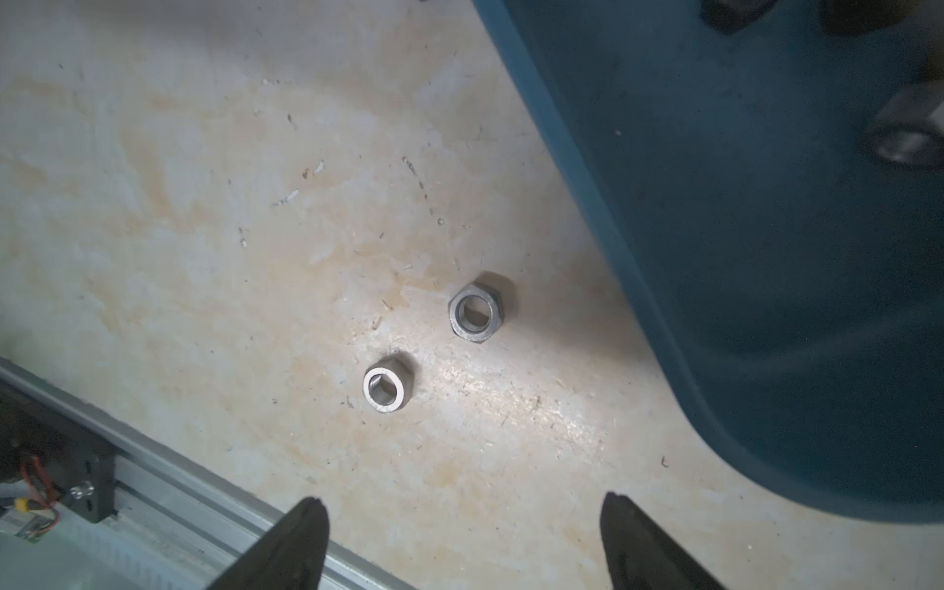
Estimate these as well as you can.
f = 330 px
Q1. How wide does the silver nut seen at (477, 314) measure? Reply in plain English.
A1. Around 2.7 cm, I'd say.

Q2. Quick one: depth of the silver nut seen at (477, 314)? Reply in plain English.
A2. 16.3 cm, roughly.

